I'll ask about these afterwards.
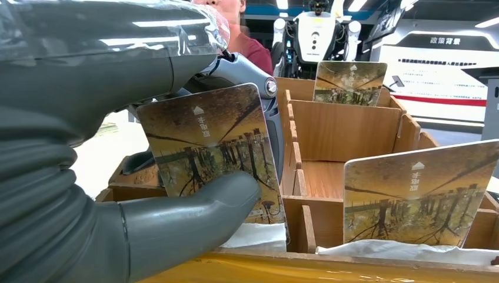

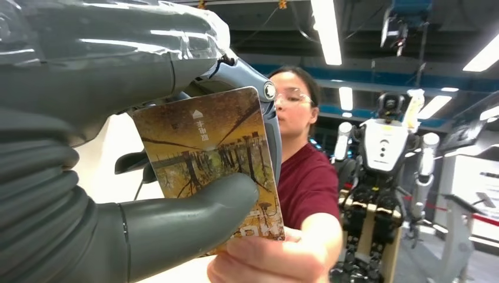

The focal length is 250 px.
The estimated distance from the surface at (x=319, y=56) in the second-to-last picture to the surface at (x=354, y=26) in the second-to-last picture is 0.34 m.
